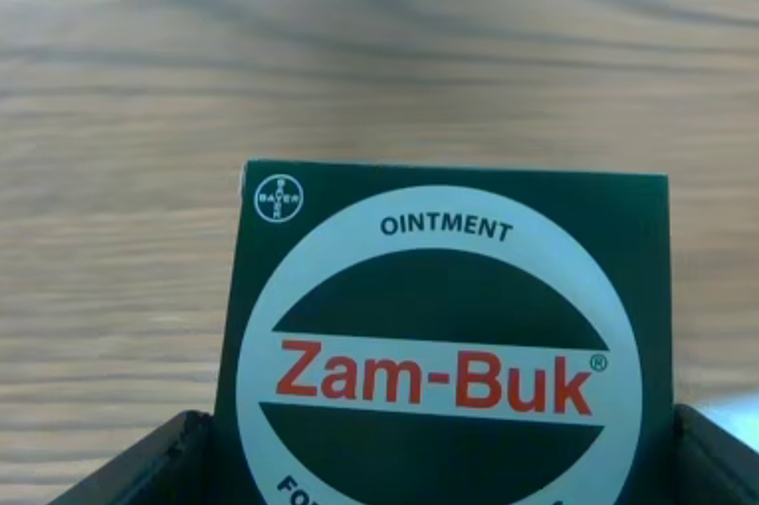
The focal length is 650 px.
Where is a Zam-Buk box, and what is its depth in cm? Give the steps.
Location: (444, 406)
Endpoints: (222, 364), (670, 364)
Size in the image = 670 - 222 = 448 px
Physical size ≈ 5.9 cm
Distance from the camera = focal length * physical size / size in the image = 650 * 5.9 / 448 = 8.6 cm
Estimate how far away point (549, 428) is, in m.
0.081
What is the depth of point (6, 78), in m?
0.300
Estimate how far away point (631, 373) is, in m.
0.083
